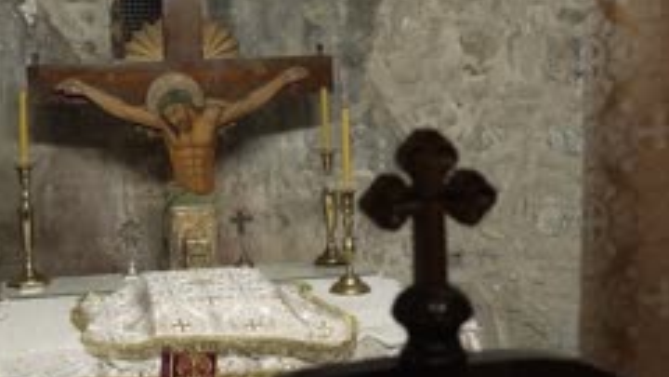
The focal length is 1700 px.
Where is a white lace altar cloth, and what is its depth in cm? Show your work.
Pixel: (216, 316)
Edge pixels: (76, 314), (355, 322)
Span in the image = √((355 − 76)² + (322 − 314)²) = 279 px
True span ≈ 74.8 cm
Distance = focal length × true span ÷ span in the image = 1700 × 74.8 ÷ 279 = 455.8 cm
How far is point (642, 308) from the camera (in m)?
3.05
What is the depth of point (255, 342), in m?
4.46
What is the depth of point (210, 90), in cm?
580.7
